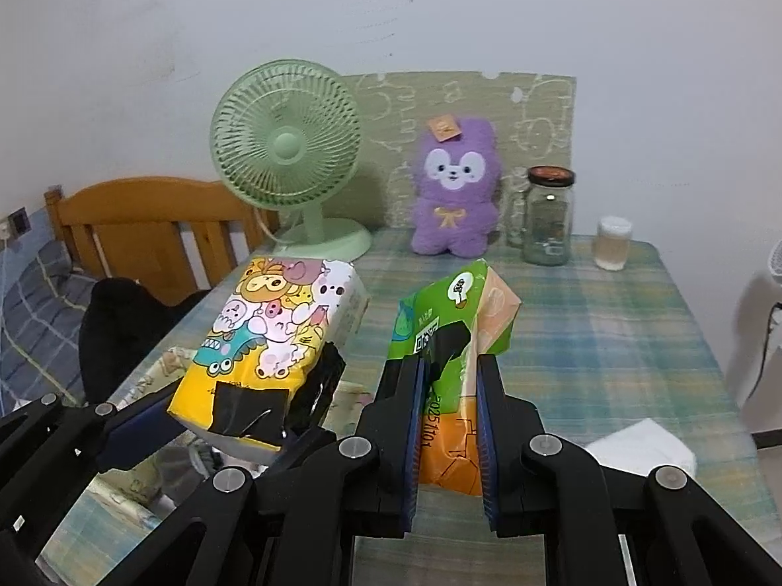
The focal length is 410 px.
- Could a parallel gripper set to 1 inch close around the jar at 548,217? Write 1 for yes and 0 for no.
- 0
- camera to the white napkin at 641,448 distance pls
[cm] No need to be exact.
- Approximately 29 centimeters.
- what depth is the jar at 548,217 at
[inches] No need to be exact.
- That's 23 inches.
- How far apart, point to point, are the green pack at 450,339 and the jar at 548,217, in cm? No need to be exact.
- approx 49 centimeters
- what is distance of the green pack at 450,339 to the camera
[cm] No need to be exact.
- Depth: 12 centimeters.
